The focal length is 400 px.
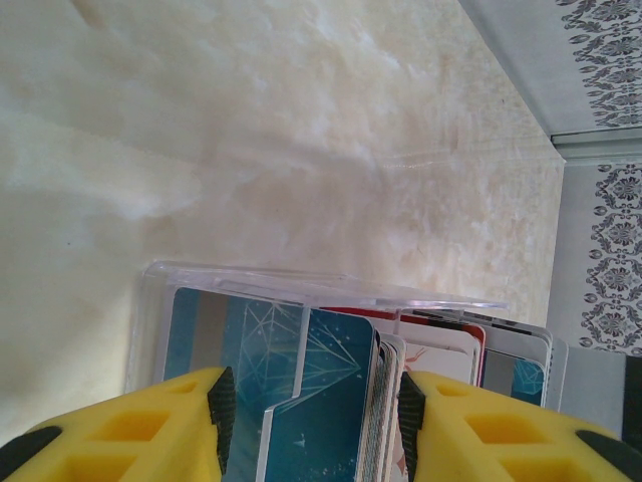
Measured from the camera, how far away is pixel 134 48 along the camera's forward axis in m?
0.10

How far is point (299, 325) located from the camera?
93mm

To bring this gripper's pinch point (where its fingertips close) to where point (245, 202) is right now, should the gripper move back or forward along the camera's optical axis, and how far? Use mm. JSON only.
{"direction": "forward", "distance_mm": 39}

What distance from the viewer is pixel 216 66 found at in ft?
0.40

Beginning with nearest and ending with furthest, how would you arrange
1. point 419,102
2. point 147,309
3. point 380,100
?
point 147,309, point 380,100, point 419,102

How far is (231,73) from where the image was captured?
0.409 ft

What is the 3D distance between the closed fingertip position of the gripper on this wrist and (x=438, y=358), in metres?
0.04

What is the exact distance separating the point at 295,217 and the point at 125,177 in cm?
6.5

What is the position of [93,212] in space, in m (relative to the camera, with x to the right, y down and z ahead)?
(-0.055, -0.008, 0.098)

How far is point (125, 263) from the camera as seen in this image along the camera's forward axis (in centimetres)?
10.5

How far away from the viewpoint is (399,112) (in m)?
0.20

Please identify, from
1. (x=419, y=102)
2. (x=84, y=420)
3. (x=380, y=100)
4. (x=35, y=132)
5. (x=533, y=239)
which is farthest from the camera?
(x=533, y=239)

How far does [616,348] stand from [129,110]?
0.62 m

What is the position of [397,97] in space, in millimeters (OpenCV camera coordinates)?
(42, -74, 199)

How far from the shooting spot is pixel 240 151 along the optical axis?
0.13m

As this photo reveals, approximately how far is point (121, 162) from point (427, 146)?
0.18m

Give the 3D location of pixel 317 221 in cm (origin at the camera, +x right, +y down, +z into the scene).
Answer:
(0.1, -0.9, 16.1)

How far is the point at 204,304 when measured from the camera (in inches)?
4.11

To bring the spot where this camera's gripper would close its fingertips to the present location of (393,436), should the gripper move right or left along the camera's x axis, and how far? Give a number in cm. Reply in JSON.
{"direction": "right", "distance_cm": 1.9}

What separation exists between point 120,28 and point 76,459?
0.10m

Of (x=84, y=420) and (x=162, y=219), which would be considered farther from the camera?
(x=162, y=219)

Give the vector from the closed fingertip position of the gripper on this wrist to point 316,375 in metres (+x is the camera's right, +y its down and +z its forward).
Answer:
(0.000, -0.005, -0.004)

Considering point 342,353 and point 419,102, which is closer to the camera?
point 342,353

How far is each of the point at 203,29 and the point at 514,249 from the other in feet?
1.17

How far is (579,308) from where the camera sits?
0.54 m

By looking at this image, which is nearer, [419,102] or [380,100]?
[380,100]
